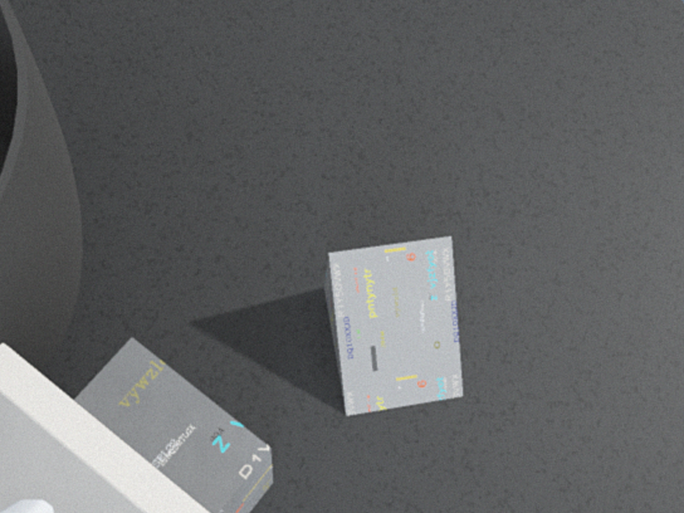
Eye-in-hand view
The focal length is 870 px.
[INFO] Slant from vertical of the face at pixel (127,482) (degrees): 66
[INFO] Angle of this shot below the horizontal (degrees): 68
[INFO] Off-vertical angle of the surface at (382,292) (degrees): 54
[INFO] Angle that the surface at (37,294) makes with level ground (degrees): 87
